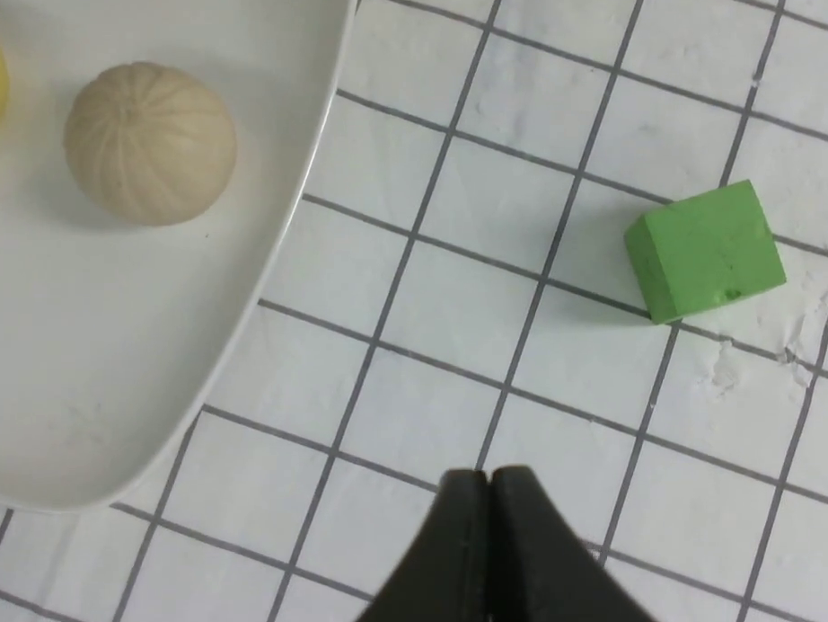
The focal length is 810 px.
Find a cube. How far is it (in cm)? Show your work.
Pixel: (703, 250)
Edge pixels: (635, 275), (770, 230)
Span in pixels = sqrt((770 - 635)^2 + (275 - 230)^2) = 142 px
Actual span: about 4.6 cm
Distance from the camera = focal length * actual span / span in pixels = 810 * 4.6 / 142 = 26.2 cm
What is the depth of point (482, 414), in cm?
28.4
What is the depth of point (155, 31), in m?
0.288
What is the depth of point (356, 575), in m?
0.276
